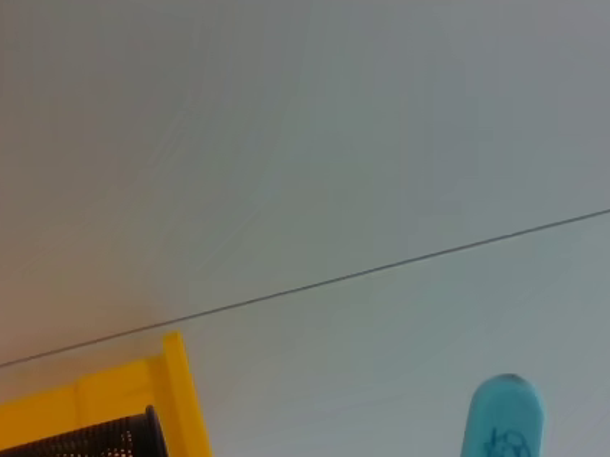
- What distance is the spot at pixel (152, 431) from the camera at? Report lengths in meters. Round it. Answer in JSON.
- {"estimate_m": 0.28}
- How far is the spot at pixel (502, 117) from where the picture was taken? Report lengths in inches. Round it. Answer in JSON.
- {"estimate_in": 19}
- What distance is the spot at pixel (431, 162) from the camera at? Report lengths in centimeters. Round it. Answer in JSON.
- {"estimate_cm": 50}
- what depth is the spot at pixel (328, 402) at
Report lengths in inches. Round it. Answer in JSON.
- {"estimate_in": 24}
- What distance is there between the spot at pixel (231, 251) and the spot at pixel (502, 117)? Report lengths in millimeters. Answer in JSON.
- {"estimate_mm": 167}
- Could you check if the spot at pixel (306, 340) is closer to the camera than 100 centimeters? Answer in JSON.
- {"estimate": true}
